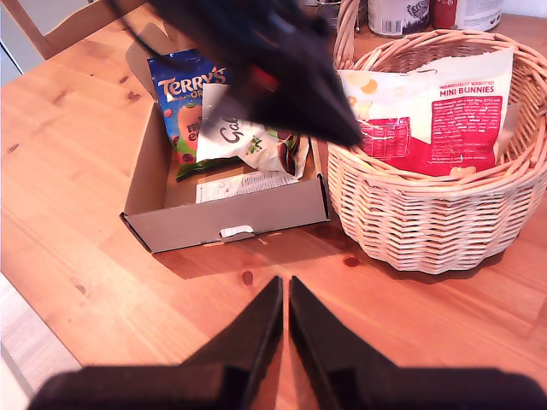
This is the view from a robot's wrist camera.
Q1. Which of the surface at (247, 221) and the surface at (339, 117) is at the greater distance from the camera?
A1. the surface at (247, 221)

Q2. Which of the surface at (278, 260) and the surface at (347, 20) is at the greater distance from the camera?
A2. the surface at (278, 260)

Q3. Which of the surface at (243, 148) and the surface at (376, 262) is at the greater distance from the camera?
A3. the surface at (243, 148)

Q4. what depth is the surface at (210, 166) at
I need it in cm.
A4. 49.1cm

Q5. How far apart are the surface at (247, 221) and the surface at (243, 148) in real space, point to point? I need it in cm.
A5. 9.5cm

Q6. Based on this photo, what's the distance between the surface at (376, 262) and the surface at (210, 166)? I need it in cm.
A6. 24.4cm

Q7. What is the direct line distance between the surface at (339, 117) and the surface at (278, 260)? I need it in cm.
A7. 18.9cm

